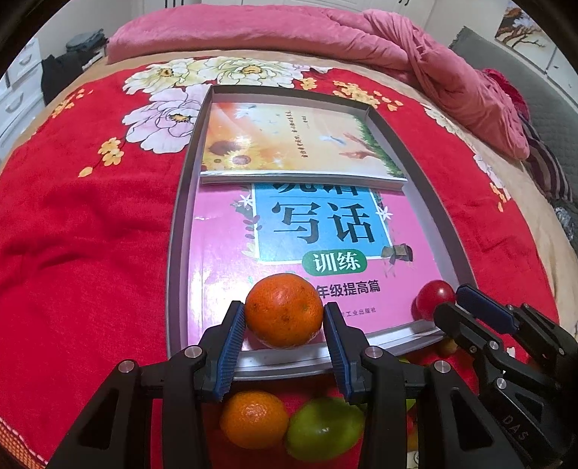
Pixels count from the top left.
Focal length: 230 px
**How far away from the viewer does the pink book @ <223, 253> sit?
A: 6 inches B: 16 inches C: 4 inches D: 10 inches**
A

**nearer the camera? point <391, 151> or the orange mandarin @ <284, 310>
A: the orange mandarin @ <284, 310> B: point <391, 151>**
A

**Depth estimate for the grey tray @ <178, 231>, please.
A: 5 inches B: 10 inches**
A

**Looking at this photo, what's the depth of the sunflower book @ <291, 140>?
A: 4 inches B: 2 inches C: 9 inches**
C

**depth check: the green fruit @ <323, 429> vs point <279, 102>, which is farther
A: point <279, 102> B: the green fruit @ <323, 429>**
A

**Is point <344, 112> or is point <346, 439> the farther one from the camera?
A: point <346, 439> B: point <344, 112>**
B

**Taking 11 inches as the threshold, is point <293, 182> beyond it from the camera?
A: No B: Yes**
A

